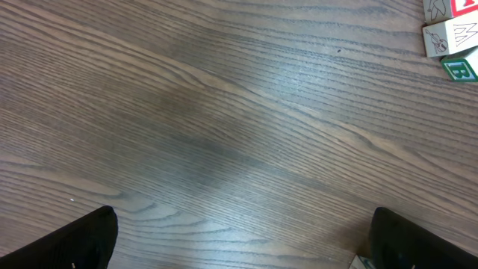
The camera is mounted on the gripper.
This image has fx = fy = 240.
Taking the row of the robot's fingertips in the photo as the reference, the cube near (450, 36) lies above it.
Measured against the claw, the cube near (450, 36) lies right.
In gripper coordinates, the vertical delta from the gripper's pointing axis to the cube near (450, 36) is 0.056 metres up.
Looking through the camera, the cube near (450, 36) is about 0.218 metres away.
